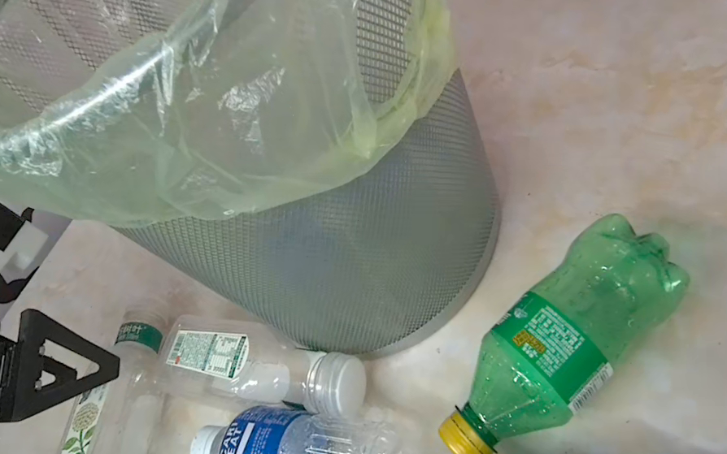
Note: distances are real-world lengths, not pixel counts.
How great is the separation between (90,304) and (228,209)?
1.491 ft

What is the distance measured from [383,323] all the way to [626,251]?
151 mm

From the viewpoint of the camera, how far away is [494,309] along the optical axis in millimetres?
388

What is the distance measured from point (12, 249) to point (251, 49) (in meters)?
0.321

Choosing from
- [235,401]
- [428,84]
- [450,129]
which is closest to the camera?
[428,84]

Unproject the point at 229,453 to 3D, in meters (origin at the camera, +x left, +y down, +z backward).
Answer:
(0.086, 0.134, -0.348)

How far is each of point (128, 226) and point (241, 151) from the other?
0.253 ft

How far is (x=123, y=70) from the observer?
0.173 m

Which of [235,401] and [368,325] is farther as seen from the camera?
[235,401]

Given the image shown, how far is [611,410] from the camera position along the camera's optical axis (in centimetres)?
32.7

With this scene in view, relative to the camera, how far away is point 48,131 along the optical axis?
7.24 inches

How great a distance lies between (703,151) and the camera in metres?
0.377

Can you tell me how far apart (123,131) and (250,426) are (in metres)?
0.227

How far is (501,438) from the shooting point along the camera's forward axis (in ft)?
1.037

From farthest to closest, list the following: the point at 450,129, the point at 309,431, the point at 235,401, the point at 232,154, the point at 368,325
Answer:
the point at 235,401
the point at 368,325
the point at 309,431
the point at 450,129
the point at 232,154

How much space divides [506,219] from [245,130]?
0.890 ft

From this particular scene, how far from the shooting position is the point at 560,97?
0.453m

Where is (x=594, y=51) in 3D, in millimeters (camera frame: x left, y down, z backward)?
(-188, -137, -459)

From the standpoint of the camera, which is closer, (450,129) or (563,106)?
(450,129)

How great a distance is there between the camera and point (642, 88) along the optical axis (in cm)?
42.1

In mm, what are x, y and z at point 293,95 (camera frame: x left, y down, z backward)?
(26, -44, -193)

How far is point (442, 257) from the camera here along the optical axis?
1.173 ft

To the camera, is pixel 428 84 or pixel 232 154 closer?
pixel 232 154
